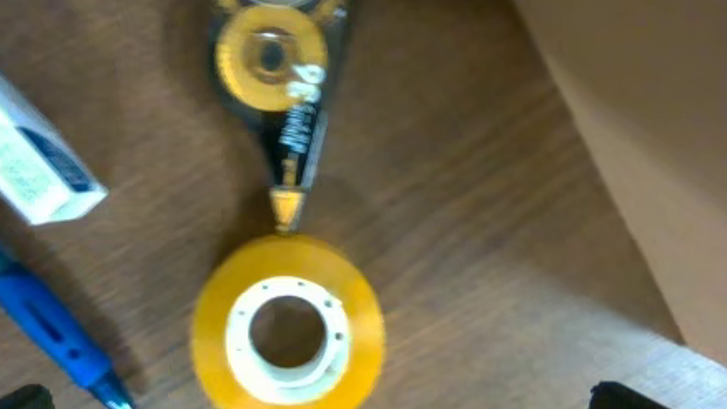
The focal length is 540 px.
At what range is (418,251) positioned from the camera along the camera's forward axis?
0.560 ft

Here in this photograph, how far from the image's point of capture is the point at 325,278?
0.148m

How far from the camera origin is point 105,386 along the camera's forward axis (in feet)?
0.498

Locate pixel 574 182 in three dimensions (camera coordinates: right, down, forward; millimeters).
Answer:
(67, -7, 176)

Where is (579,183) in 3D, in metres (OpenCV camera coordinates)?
(0.068, -0.006, 0.176)

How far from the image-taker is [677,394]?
0.187m

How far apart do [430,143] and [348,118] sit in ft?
0.086

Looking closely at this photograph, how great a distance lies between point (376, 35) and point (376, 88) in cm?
1.6

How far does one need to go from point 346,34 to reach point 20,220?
11.1 cm

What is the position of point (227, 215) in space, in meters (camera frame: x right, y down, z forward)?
(-0.041, 0.003, 0.161)

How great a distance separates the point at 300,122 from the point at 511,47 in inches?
2.79

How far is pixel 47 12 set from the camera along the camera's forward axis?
0.493 feet

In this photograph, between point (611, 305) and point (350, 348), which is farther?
point (611, 305)

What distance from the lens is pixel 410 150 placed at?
0.168 m

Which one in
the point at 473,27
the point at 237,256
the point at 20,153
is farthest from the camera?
the point at 473,27

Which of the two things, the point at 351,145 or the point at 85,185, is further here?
the point at 351,145

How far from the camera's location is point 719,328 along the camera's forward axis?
16.4 cm

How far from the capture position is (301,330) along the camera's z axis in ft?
0.546

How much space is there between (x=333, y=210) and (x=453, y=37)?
6.4 cm

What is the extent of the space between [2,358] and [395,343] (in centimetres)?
12.1

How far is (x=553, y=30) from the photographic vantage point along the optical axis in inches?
6.27

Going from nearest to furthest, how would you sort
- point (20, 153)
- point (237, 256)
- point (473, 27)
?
point (20, 153), point (237, 256), point (473, 27)
